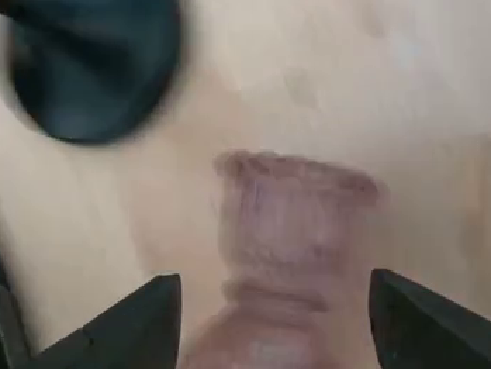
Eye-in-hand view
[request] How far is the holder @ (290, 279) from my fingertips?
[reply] Looks like 1.5 centimetres.
